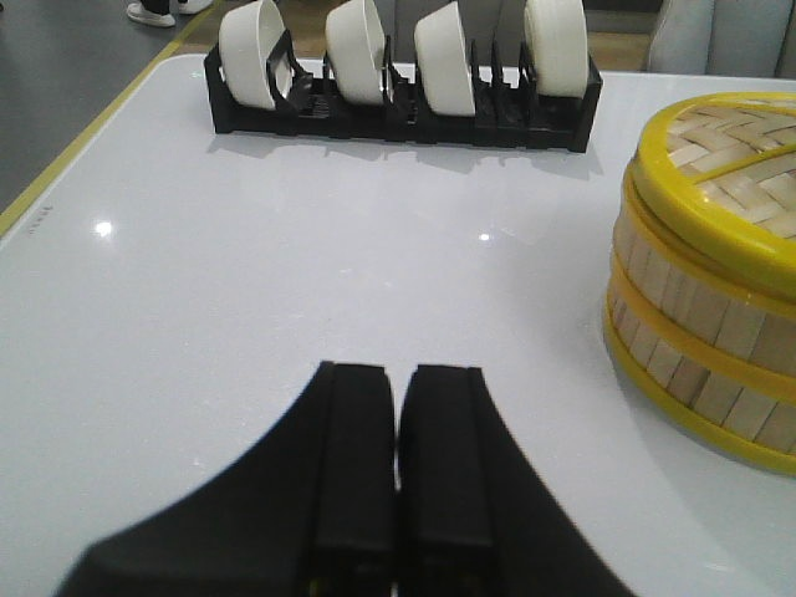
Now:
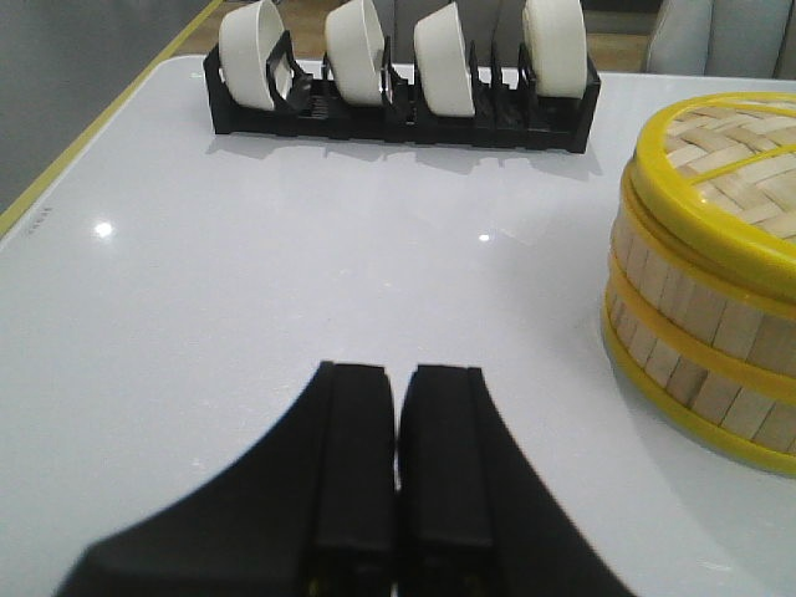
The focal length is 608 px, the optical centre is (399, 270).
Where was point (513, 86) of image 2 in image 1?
[514, 85]
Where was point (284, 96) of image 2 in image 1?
[284, 95]
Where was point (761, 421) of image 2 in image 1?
[763, 421]
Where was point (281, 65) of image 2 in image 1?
[282, 64]
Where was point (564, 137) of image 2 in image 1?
[564, 136]
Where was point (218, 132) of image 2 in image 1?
[218, 131]
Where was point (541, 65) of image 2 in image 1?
[542, 64]
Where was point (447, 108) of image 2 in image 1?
[447, 108]
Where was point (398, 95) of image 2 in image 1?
[399, 94]
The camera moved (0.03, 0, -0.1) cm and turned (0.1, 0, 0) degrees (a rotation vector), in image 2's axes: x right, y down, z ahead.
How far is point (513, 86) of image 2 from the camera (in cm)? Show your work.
Match in image 1: (514, 85)
Lens distortion: small
Corrected for the turn = (514, 85) rotated by (-0.1, 0, 0) degrees = (514, 86)
Parallax in x = 514 - 513 = 1 px, too small to triangulate
Depth: about 77.8 cm
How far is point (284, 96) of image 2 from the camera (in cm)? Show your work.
Match in image 1: (284, 95)
Lens distortion: small
Corrected for the turn = (284, 95) rotated by (-0.1, 0, 0) degrees = (284, 96)
Parallax in x = 284 - 284 = 0 px, too small to triangulate
Depth: about 67.9 cm
